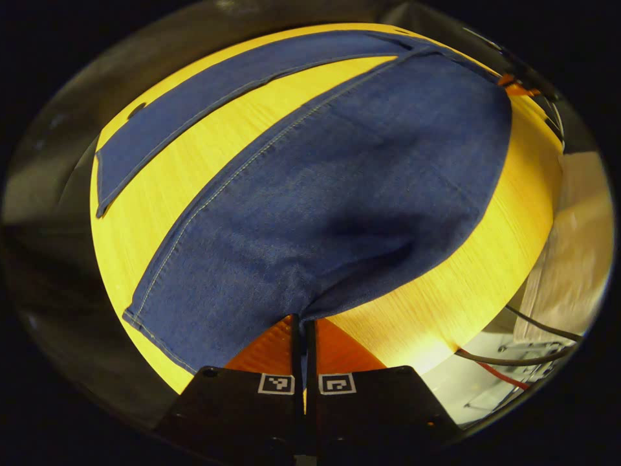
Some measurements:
**Question:** Determine whether the spot at pixel (271, 85) is positioned farther from the camera than the table at (461, 277). Yes or no?
**Answer:** yes

**Question:** Is the jeans at (339, 194) or the spot at pixel (336, 334) the nearer one?
**Answer:** the spot at pixel (336, 334)

**Question:** distance from camera to the spot at pixel (149, 259)? A rough figure will do. Spell it out.
**Answer:** sixteen centimetres

**Question:** the camera and the spot at pixel (290, 276) more than 7 centimetres apart? Yes or no?
**Answer:** yes

**Question:** How far away from the viewer does the spot at pixel (449, 280) sit? A rough figure will do. Spell it out.
**Answer:** thirteen centimetres

**Question:** Quick one: depth of the spot at pixel (292, 312)? A rough figure will do. Spell it out.
**Answer:** thirteen centimetres

**Question:** Guess how far the spot at pixel (372, 277) is from the lens. A rough figure will do. Spell it out.
**Answer:** thirteen centimetres

